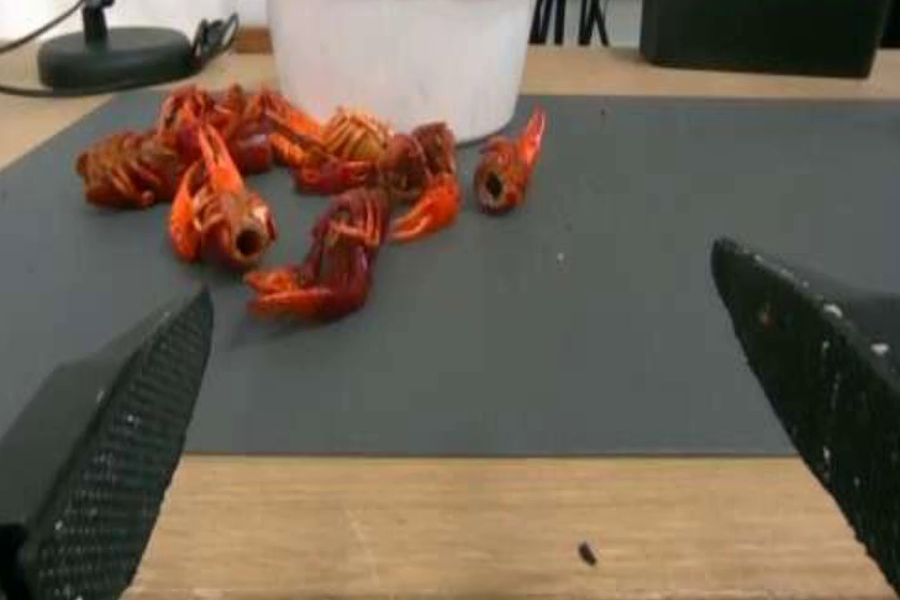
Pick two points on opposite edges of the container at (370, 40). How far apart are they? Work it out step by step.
Physical span ≈ 17.9 cm
Endpoints: (272, 34), (525, 51)
Span in the image = √((525 − 272)² + (51 − 34)²) = 254 px
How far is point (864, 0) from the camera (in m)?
0.61
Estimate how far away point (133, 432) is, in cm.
8.9
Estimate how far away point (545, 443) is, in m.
0.20
